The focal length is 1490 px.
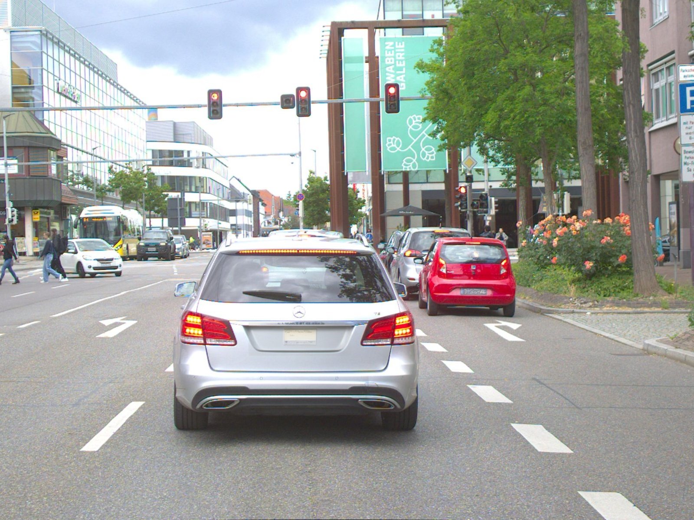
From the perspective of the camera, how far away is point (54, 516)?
7.86m

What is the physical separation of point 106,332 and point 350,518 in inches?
573

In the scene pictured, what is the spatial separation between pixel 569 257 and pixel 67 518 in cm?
2476

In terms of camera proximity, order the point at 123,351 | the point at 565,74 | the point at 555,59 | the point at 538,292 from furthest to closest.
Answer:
the point at 565,74, the point at 555,59, the point at 538,292, the point at 123,351

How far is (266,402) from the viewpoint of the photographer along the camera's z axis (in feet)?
33.3

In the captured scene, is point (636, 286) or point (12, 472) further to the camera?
point (636, 286)

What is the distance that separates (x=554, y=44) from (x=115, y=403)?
28880mm

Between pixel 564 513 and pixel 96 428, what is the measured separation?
4397mm

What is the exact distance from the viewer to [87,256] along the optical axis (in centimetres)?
5497

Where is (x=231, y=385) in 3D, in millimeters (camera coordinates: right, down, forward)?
(-788, 852, 10115)

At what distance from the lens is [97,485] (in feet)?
28.9

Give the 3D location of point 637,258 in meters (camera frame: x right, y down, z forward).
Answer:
(5.96, -0.04, 30.60)

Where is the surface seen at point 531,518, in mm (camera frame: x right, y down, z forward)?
(991, 1373, 7975)

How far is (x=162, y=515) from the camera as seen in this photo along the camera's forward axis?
26.3 ft

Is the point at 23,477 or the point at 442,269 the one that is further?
the point at 442,269

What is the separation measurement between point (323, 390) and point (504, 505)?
2.11 m

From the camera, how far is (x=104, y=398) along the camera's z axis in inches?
525

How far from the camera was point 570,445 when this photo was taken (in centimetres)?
1078

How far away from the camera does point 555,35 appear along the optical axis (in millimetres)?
39826

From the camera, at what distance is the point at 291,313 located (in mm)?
10220

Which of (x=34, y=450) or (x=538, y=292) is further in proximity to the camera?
(x=538, y=292)

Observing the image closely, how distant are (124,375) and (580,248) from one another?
1696cm

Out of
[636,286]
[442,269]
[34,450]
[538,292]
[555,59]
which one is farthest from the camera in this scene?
[555,59]
